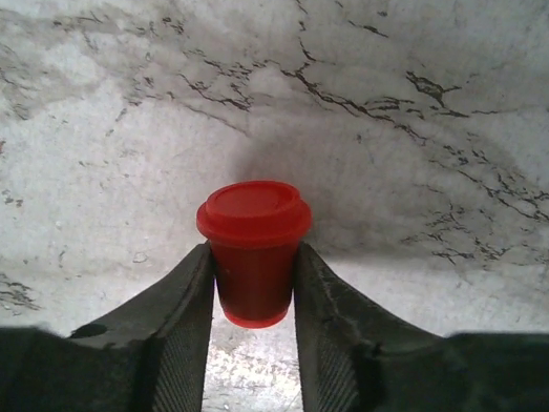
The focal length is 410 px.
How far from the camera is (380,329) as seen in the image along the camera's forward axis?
2.96 inches

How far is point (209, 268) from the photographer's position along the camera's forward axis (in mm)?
132

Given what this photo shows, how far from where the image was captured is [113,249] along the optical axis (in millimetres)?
164

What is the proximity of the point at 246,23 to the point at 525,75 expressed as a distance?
0.092 metres

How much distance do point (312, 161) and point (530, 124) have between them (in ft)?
0.235

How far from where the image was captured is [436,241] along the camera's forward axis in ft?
0.488

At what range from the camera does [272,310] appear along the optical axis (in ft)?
0.451

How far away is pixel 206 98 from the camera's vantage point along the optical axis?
145 millimetres

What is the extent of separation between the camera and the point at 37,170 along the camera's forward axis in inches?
6.28

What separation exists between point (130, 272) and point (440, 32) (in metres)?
0.143

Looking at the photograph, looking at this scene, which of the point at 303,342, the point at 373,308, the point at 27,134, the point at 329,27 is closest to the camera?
the point at 373,308

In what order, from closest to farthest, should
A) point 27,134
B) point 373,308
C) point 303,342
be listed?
point 373,308 → point 303,342 → point 27,134

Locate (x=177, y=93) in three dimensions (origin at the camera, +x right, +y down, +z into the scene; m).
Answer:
(-0.035, -0.040, 0.146)

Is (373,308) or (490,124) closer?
(373,308)

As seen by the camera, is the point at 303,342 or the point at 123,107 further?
the point at 123,107

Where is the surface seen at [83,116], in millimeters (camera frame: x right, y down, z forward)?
(-72, -34, 152)

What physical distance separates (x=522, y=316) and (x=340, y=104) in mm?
102

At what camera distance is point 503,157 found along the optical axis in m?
0.139

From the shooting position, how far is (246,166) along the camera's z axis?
0.150 m

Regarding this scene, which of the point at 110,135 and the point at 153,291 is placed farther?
the point at 110,135

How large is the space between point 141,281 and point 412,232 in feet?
0.351

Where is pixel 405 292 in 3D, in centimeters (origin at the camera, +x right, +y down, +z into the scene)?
(4.9, 3.2, 15.5)

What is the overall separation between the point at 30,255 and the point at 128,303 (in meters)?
0.105
